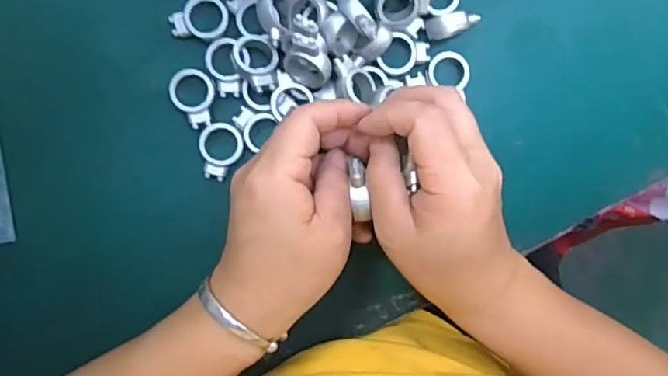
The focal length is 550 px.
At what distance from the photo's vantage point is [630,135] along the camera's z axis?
0.347 metres

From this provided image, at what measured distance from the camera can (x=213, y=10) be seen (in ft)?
1.093

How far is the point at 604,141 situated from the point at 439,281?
0.536ft

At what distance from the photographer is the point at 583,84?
13.52 inches

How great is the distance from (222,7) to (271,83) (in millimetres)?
56

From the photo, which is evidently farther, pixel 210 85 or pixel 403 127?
pixel 210 85

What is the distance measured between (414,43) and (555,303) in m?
0.175

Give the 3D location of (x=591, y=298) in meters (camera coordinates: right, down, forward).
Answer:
(0.496, 0.212, 1.023)

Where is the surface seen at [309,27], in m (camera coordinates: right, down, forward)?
(-0.012, -0.088, 0.304)

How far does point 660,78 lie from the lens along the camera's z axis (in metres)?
0.346

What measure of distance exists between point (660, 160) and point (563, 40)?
0.342 feet

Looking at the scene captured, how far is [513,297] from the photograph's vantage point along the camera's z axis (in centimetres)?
28.8

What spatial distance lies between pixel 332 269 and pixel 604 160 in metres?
0.202

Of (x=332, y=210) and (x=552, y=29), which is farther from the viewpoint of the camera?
(x=552, y=29)

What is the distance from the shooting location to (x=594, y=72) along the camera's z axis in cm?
34.3

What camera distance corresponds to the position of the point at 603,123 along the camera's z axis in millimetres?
346

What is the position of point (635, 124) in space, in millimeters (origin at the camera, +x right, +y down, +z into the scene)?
(199, -42, 347)

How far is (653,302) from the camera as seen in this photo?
0.999 metres

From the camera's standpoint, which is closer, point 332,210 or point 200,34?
point 332,210

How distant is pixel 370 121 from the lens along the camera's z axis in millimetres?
275

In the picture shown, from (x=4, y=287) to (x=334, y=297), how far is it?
0.659ft
